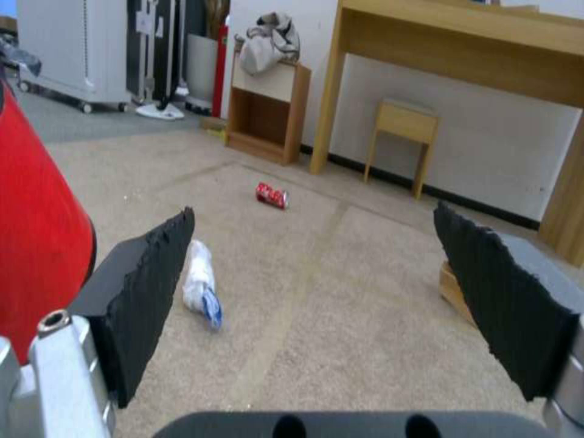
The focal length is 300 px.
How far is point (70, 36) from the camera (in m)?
1.695
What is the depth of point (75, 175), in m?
1.011
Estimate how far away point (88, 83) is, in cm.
172.1
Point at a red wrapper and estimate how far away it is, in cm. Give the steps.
Position in the image: (277, 198)
Opposite edges: (255, 189), (288, 201)
Span in pixels = sqrt((288 - 255)**2 + (201 - 189)**2) = 35 px
Physical span ~ 13.4 cm
Distance from the camera = focal length * physical span / span in pixels = 300 * 13.4 / 35 = 114.9 cm
